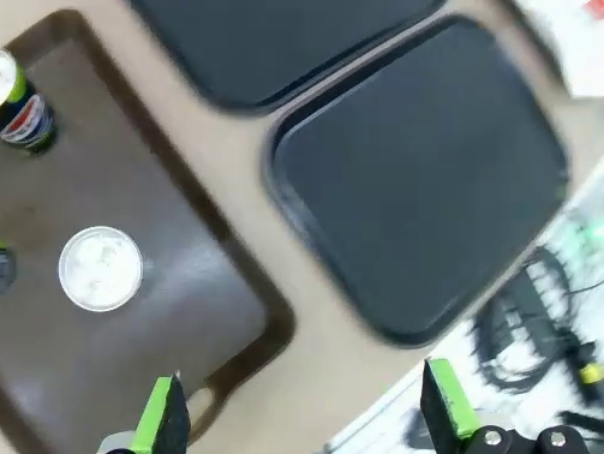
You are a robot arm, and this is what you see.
Q1. How far off is pixel (241,424) from whoever took this picture in meters?
A1. Roughly 0.37 metres from the viewpoint.

Q2. Is pixel (99,431) more distant from the camera than 0.15 metres?
A2. Yep.

Q3. how far is pixel (30,418) from pixel (85,131) in real life
Use meters.
A3. Estimated: 0.27 metres.

Q4. i need the depth for pixel (69,269)
Use meters.
A4. I'd estimate 0.24 metres.

Q5. I want to know how far pixel (30,418) is from the camera. Use meters.
A5. The camera is 0.32 metres from pixel (30,418).

